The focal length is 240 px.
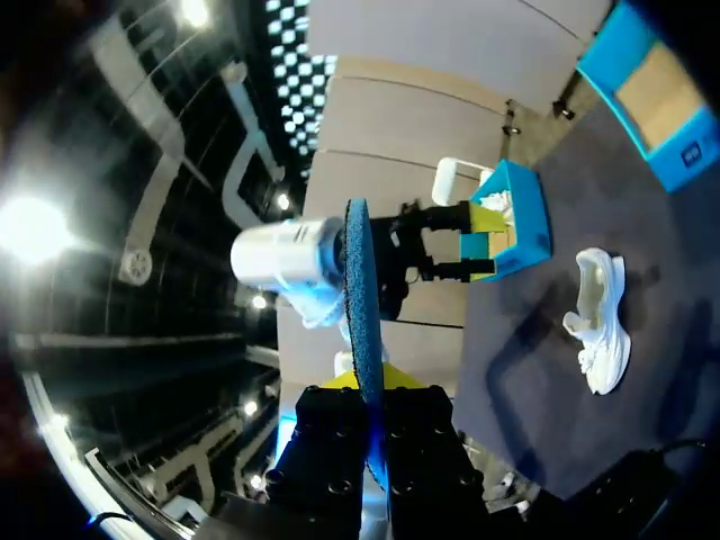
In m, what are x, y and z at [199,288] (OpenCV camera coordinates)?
(-3.740, 0.251, 4.037)

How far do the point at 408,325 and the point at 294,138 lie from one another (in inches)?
192.87

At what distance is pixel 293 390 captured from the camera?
1.922 meters

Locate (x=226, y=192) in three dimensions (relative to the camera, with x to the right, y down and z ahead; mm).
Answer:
(-3228, -1820, 4182)

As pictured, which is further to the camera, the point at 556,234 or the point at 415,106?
the point at 415,106

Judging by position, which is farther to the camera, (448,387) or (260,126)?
(260,126)

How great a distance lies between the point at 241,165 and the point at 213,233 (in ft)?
5.282

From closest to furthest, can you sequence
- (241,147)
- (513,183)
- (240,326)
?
(513,183), (241,147), (240,326)

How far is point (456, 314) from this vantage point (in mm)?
1874

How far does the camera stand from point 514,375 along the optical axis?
610 mm

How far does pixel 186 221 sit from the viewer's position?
135.72 inches

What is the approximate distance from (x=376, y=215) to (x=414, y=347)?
1.183 m

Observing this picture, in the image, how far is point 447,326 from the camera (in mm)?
1822

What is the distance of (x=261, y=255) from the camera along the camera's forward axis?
0.304 m

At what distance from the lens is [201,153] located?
3.280 metres

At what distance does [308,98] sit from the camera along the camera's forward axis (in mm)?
3609

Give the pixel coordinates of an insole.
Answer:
(596, 322)

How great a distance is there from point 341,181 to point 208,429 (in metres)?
6.135
